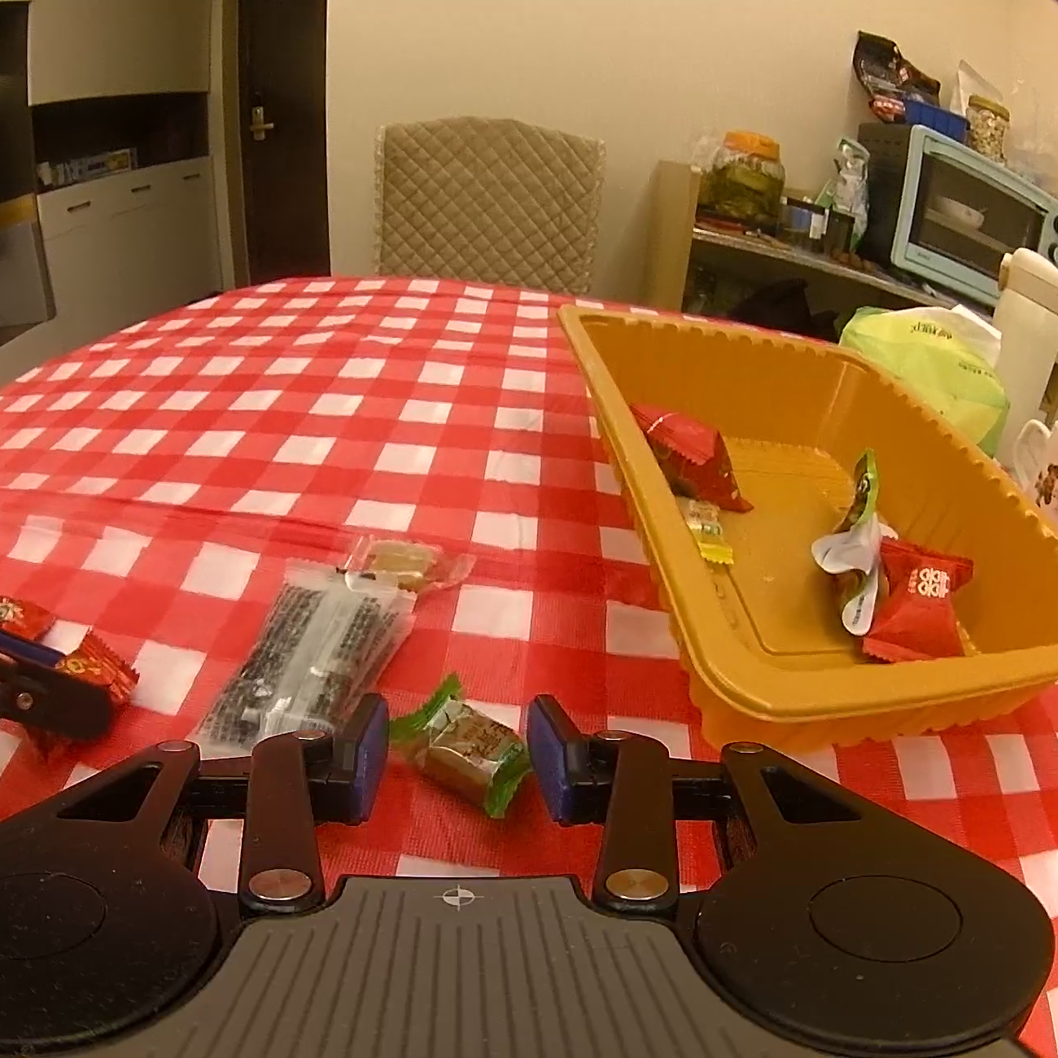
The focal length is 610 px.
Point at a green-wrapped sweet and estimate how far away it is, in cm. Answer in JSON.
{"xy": [466, 745], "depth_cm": 16.6}
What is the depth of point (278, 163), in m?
2.525
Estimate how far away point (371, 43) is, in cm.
96.8
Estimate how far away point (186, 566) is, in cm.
23.7
